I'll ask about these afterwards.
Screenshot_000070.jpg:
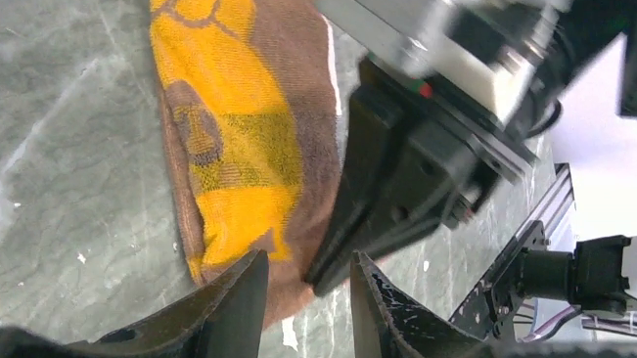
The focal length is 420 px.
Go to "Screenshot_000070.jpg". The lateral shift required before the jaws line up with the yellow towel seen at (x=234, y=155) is 0.05 m to the left.
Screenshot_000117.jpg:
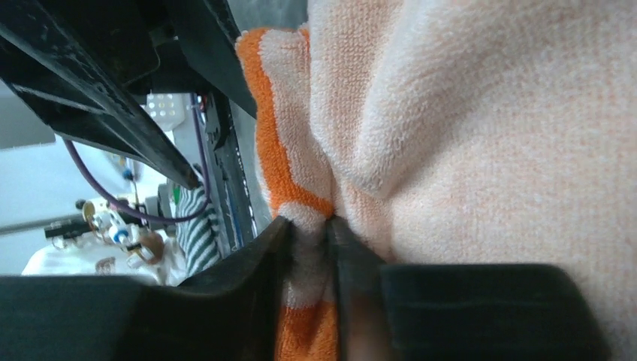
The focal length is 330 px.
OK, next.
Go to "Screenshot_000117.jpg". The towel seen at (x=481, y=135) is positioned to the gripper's right.
